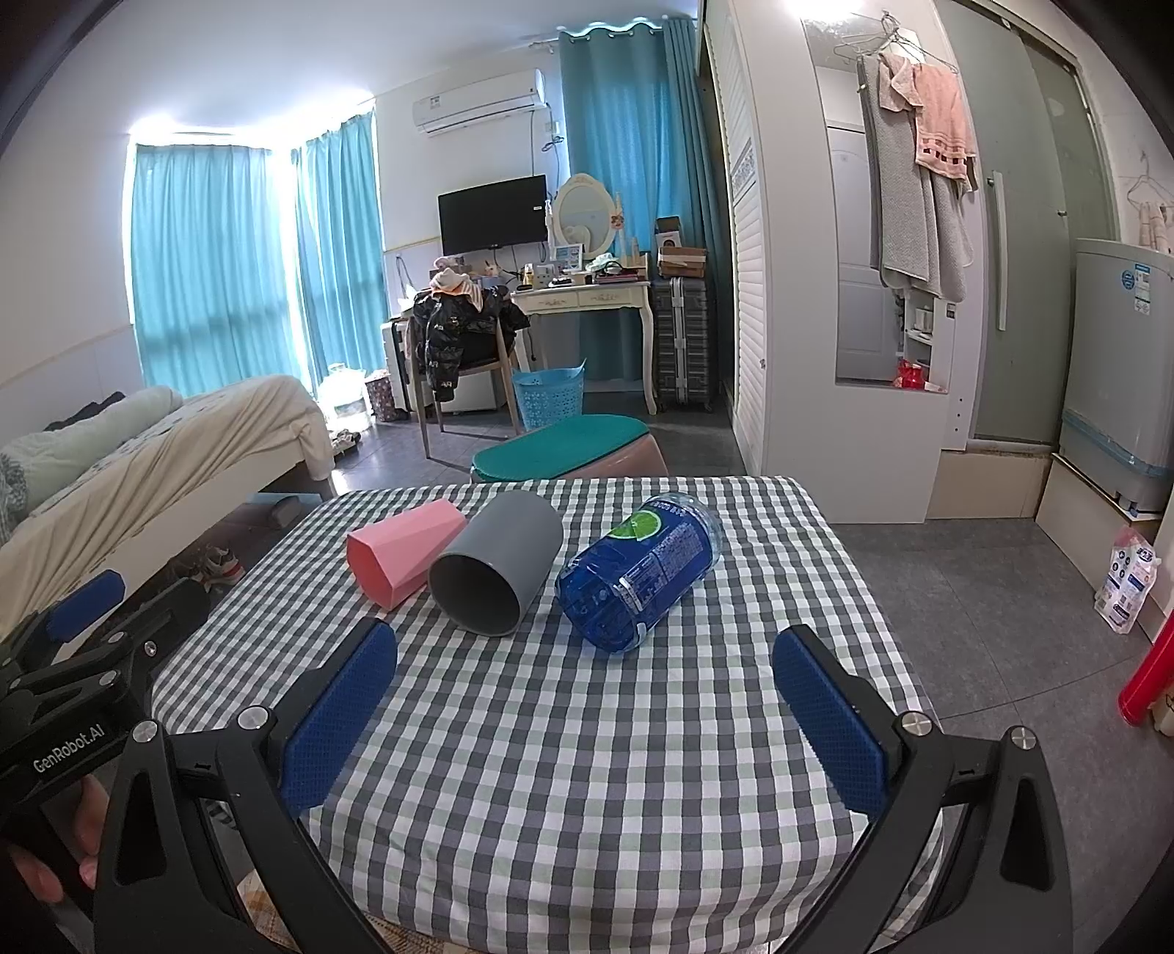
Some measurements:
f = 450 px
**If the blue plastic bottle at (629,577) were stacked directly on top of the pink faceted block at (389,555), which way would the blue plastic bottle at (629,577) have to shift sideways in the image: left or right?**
Left

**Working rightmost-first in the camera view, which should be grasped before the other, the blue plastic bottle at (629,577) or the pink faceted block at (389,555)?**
The blue plastic bottle

